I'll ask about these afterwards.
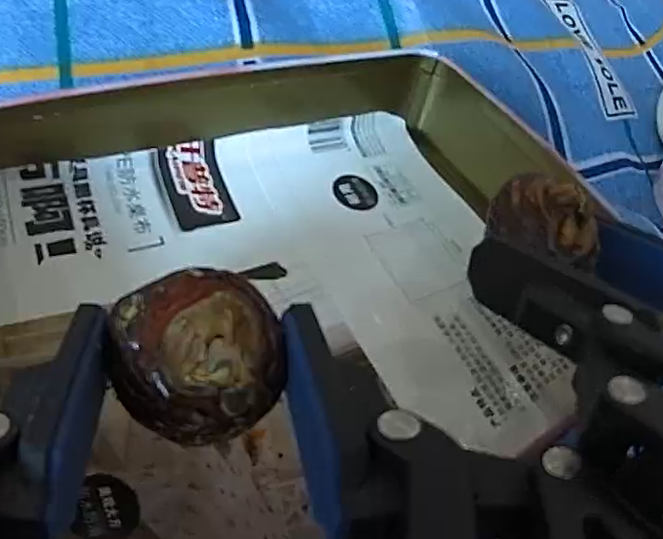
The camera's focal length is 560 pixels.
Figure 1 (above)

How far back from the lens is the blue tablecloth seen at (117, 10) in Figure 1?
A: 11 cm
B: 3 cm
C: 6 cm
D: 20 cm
D
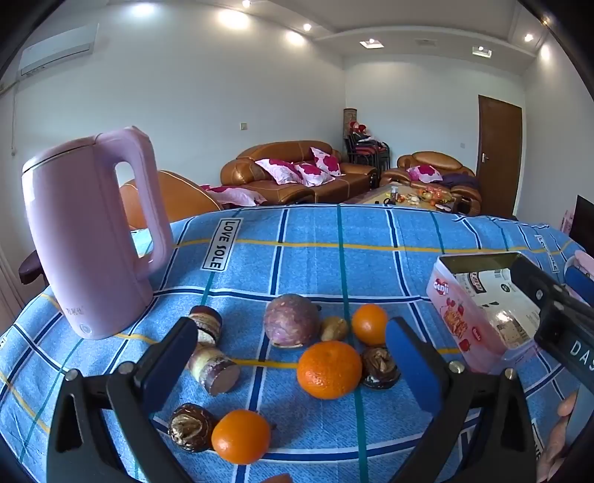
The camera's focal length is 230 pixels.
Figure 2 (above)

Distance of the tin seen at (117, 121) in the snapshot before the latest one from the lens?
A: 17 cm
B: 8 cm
A
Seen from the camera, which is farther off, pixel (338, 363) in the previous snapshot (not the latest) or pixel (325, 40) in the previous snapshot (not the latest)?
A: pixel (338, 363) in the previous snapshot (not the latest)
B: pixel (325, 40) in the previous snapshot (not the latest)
B
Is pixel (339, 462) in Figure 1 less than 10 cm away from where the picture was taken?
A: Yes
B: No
A
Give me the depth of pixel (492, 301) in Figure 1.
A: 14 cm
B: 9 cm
A
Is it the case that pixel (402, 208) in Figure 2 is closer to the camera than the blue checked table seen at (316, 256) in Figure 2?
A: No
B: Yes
A
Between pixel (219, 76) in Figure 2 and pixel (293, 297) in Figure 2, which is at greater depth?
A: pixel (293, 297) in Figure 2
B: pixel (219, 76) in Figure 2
B
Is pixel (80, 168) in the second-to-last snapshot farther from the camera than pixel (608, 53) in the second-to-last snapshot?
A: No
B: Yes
A
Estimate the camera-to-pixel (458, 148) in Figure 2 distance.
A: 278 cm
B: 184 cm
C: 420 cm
A
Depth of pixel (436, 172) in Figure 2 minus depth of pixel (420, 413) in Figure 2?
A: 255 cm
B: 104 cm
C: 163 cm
A
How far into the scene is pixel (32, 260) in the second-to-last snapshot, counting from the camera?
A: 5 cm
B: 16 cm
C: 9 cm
B
